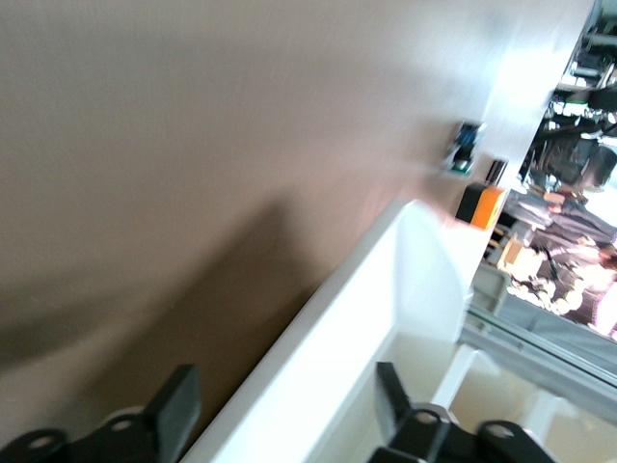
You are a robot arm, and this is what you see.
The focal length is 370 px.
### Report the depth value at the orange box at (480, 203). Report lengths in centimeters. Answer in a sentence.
Seen from the camera, the orange box at (480, 203) lies at a depth of 73.7 centimeters.

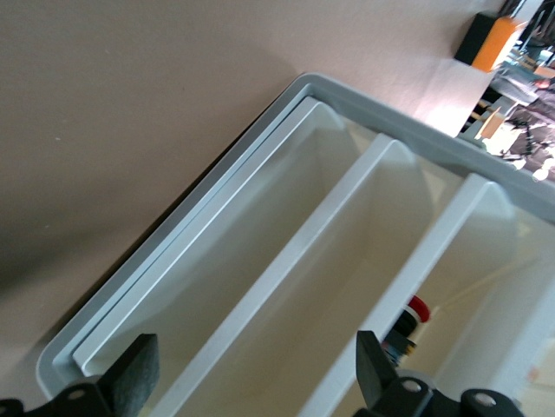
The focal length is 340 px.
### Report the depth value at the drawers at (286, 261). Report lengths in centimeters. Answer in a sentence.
Seen from the camera, the drawers at (286, 261) lies at a depth of 21.4 centimeters.

